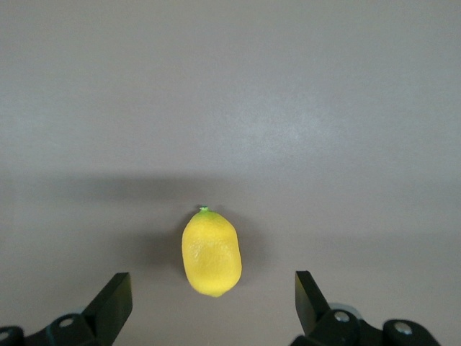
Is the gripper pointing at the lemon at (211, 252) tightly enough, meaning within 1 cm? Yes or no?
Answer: No
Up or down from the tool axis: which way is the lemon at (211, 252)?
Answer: down
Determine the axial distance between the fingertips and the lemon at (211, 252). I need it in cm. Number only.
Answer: 8.8
